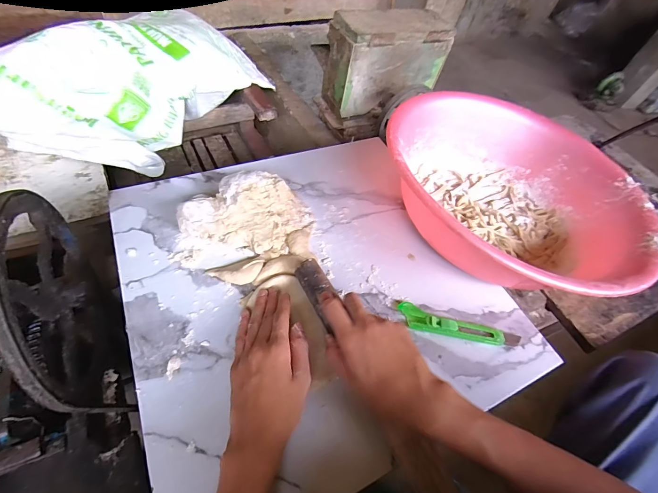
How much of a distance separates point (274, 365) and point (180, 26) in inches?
37.62

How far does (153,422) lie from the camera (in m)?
0.336

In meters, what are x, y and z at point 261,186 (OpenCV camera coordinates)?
(-0.101, -0.089, 0.487)

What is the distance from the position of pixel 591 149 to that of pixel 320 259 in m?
0.528

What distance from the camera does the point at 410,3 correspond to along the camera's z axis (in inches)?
63.72

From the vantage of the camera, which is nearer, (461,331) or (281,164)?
(461,331)

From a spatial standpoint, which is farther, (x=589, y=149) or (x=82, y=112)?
(x=82, y=112)

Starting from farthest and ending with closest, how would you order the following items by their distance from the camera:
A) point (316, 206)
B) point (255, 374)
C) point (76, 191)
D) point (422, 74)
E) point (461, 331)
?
point (422, 74) → point (76, 191) → point (316, 206) → point (461, 331) → point (255, 374)

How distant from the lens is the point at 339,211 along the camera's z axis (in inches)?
21.14

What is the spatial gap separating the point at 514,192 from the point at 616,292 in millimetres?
314

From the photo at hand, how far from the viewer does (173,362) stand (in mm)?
371

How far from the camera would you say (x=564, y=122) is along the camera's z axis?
34.62 inches

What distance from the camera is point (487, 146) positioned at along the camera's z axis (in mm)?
661

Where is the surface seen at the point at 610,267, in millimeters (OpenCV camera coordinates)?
(410, 31, 475)

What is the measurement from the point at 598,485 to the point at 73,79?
1.127m

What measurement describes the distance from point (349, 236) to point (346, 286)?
0.295ft

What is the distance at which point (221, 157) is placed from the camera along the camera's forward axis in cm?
113.7

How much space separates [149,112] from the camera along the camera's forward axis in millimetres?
828

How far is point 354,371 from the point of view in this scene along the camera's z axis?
32.8 cm

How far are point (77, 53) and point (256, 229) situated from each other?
70.2 cm

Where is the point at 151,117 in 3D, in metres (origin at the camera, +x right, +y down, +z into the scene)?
(-0.449, -0.327, 0.830)

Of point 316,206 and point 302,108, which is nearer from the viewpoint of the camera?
point 316,206

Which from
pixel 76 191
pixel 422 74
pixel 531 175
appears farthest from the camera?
pixel 422 74
